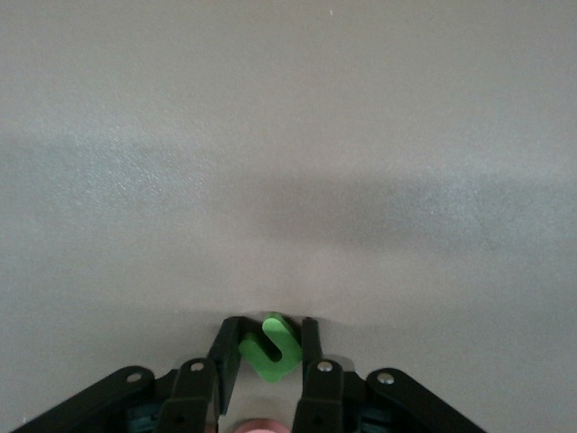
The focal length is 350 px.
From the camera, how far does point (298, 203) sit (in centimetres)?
15.5

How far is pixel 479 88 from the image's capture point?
15.1cm

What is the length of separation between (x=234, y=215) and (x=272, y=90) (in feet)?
0.185

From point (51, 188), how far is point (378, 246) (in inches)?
5.80

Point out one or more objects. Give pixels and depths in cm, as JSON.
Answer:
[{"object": "green letter", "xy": [283, 339], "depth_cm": 15.2}]

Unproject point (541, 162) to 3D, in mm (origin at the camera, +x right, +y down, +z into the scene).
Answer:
(111, -26, 154)

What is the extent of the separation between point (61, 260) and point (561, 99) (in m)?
0.233

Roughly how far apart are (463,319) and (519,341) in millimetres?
29

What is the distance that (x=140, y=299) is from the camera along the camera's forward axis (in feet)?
0.519

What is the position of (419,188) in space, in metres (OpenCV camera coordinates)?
(0.057, -0.014, 0.155)

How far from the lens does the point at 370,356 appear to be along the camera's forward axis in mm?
161

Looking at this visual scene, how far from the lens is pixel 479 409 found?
16.4cm

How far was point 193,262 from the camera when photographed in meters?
0.157

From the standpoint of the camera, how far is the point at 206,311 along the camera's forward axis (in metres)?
0.159

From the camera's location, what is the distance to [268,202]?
0.508 ft
